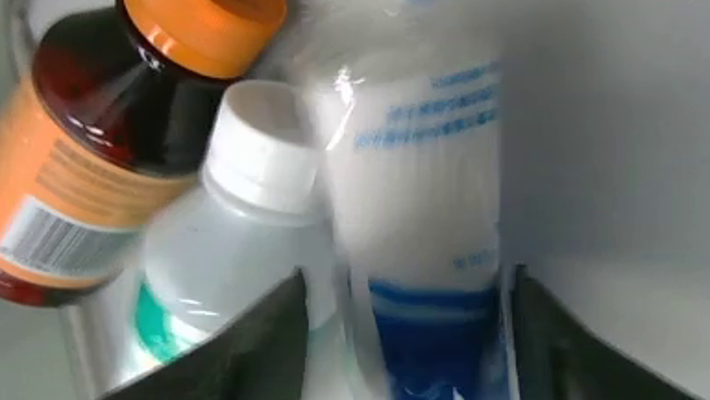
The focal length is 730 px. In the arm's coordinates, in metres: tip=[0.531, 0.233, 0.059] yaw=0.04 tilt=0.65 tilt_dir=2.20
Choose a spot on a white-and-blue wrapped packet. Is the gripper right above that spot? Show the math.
White-and-blue wrapped packet: pixel (418, 252)
Where the gripper would land: (409, 294)
Offset right in the picture ≈ 0.012 m
Offset up in the picture ≈ 0.020 m
Picture right, in the arm's axes = (cos(yaw), sin(yaw)) = (cos(0.04), sin(0.04)) = (0.999, 0.040)
Picture up, in the arm's axes = (-sin(yaw), cos(yaw)) = (-0.040, 0.999)
Move = offset right × picture right + offset up × picture up = 0.012 × (0.999, 0.040) + 0.020 × (-0.040, 0.999) = (0.011, 0.020) m
Goal = tip + move = (0.531, 0.233) + (0.011, 0.020) = (0.542, 0.253) m
Distance to move = √(0.011² + 0.020²) = 0.023 m
Lined up (within 0.02 m)? 0.023 ≥ 0.02, so no
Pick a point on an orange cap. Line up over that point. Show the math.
Orange cap: pixel (206, 2)
Where the gripper would land: (409, 294)
Offset right in the picture ≈ -0.037 m
Offset up in the picture ≈ 0.058 m
Picture right, in the arm's axes = (cos(yaw), sin(yaw)) = (cos(0.04), sin(0.04)) = (0.999, 0.040)
Picture up, in the arm's axes = (-sin(yaw), cos(yaw)) = (-0.040, 0.999)
Move = offset right × picture right + offset up × picture up = -0.037 × (0.999, 0.040) + 0.058 × (-0.040, 0.999) = (-0.039, 0.056) m
Goal = tip + move = (0.531, 0.233) + (-0.039, 0.056) = (0.492, 0.289) m
Distance to move = √((-0.039)² + 0.056²) = 0.068 m
Lined up to begin with (within 0.02 m)? 0.068 ≥ 0.02, so no
